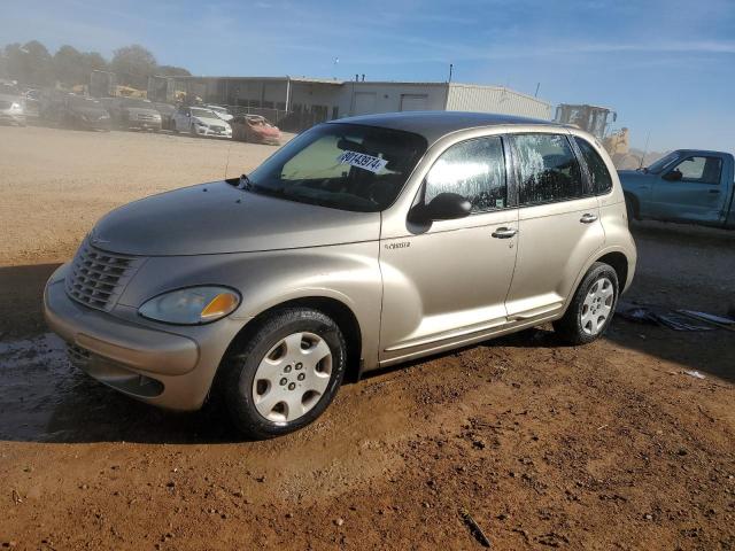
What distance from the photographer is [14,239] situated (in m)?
6.75

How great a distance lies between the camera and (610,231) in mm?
5051

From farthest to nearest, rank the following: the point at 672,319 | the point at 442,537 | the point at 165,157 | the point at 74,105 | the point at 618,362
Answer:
the point at 74,105, the point at 165,157, the point at 672,319, the point at 618,362, the point at 442,537

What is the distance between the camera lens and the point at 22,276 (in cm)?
554

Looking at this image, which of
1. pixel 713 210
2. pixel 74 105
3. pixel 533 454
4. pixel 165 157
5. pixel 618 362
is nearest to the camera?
pixel 533 454

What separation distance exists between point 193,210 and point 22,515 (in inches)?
69.3

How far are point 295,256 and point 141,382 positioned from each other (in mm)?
1009

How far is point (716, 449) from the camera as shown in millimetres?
3656

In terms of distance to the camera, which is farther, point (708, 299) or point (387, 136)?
point (708, 299)

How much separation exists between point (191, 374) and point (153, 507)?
61cm

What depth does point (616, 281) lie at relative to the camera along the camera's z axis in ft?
17.2

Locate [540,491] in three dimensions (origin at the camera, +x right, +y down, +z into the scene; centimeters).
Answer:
(88, 110, 306)

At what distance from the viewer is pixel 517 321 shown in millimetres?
4473

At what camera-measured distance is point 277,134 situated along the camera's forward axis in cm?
3091

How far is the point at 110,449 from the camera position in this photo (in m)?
3.10

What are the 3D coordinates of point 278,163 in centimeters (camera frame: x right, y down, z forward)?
(-65, -82, 441)

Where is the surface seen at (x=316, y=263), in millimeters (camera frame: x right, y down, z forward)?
(-277, -65, 3262)

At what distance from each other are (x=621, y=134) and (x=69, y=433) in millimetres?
34700

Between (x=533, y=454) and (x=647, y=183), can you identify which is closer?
(x=533, y=454)

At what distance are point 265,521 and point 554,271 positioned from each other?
2.92 m

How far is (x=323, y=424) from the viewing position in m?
3.55

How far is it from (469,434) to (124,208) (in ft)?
8.24

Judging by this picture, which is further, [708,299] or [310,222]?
[708,299]
